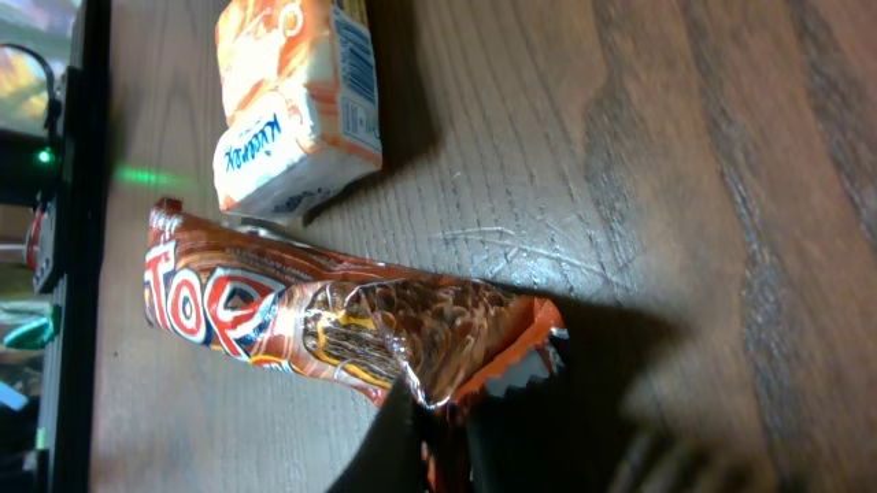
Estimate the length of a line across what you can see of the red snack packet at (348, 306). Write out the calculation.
Real size: about 2.9 cm
Edges: (329, 379), (361, 259)
Size in the image = sqrt((361 - 329)^2 + (379 - 259)^2) = 124 px
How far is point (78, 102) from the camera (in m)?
0.396
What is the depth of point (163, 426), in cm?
22.1
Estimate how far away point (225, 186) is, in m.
0.132
